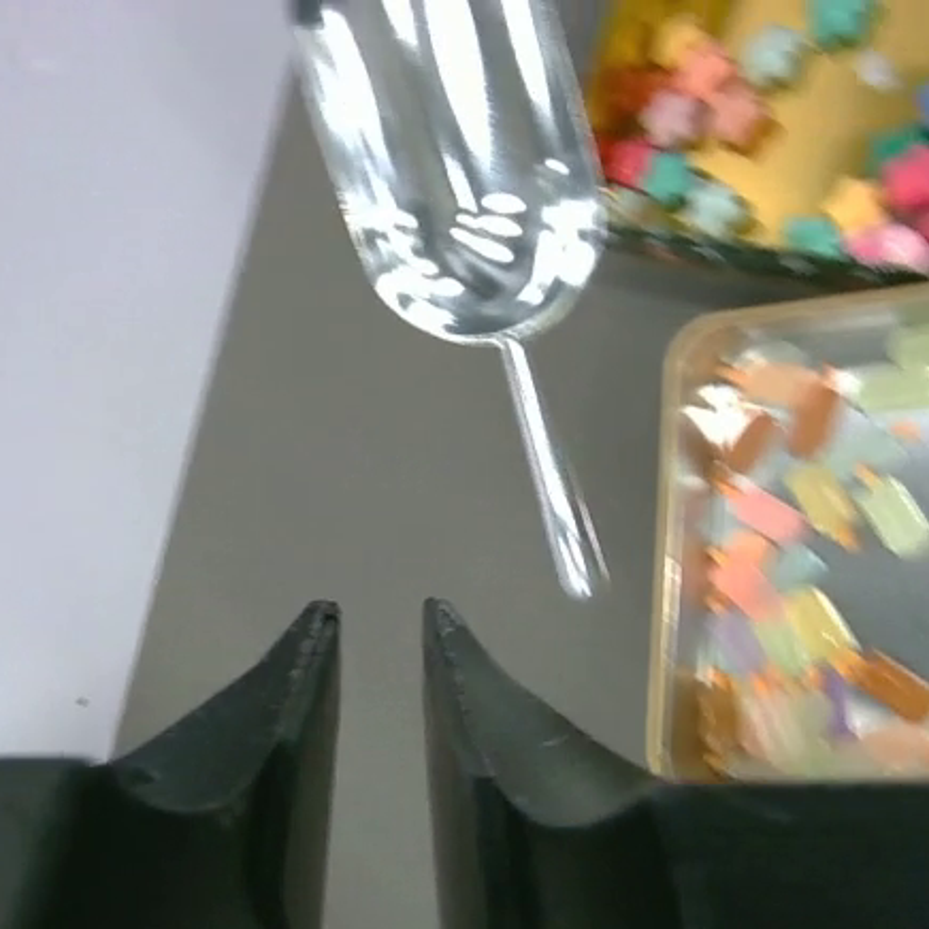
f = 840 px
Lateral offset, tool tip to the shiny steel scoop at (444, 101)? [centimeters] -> Best guess: 1.4 centimeters to the right.
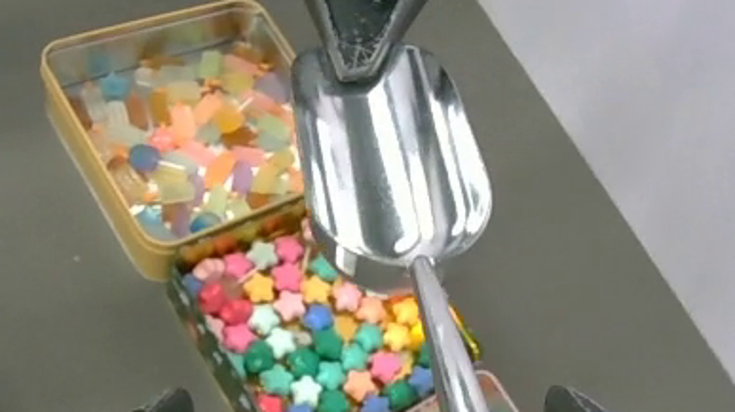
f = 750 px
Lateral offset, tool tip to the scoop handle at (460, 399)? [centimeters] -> Best guess: 2.1 centimeters to the right.
